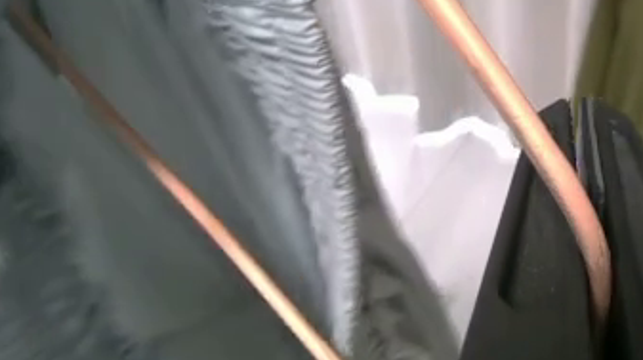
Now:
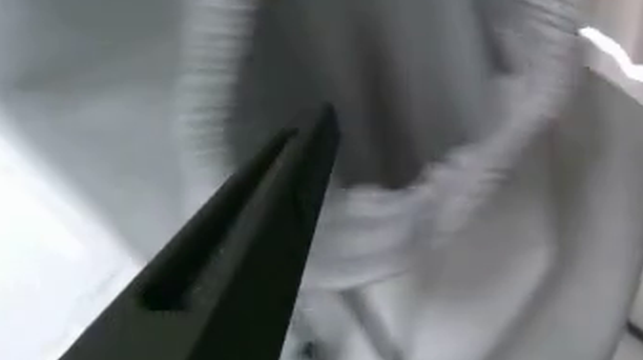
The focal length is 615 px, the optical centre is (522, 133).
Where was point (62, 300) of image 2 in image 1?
out of view
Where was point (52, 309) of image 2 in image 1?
out of view
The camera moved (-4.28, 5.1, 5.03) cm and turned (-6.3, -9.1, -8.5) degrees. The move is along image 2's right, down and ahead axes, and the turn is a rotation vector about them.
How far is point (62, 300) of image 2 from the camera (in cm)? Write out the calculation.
Same point in image 1: out of view, so can't triangulate
Depth ≈ 110.9 cm
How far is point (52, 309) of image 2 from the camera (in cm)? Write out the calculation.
Same point in image 1: out of view, so can't triangulate
Depth ≈ 109.5 cm
